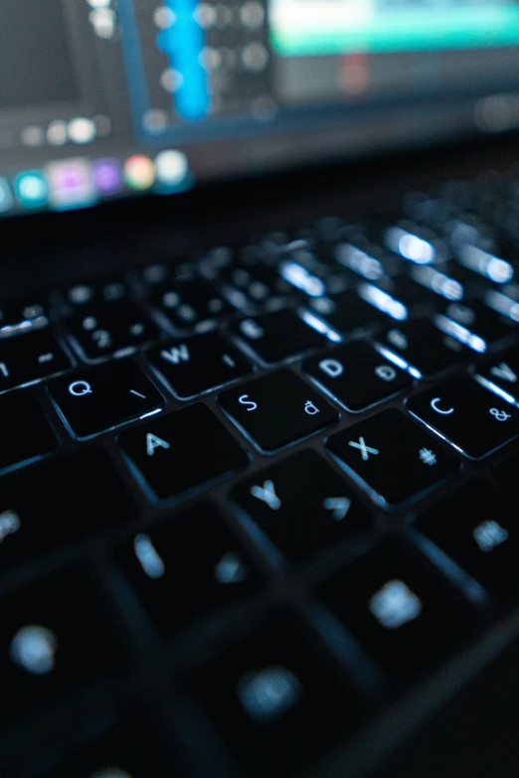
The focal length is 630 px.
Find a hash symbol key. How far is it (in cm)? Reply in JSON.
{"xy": [392, 457], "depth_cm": 8.8}
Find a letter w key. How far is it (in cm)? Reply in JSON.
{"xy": [199, 364], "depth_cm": 10.3}
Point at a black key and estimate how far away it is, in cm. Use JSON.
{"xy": [399, 608], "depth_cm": 7.2}
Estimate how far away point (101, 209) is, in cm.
14.1
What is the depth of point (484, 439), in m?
0.09
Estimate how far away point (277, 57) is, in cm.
14.9
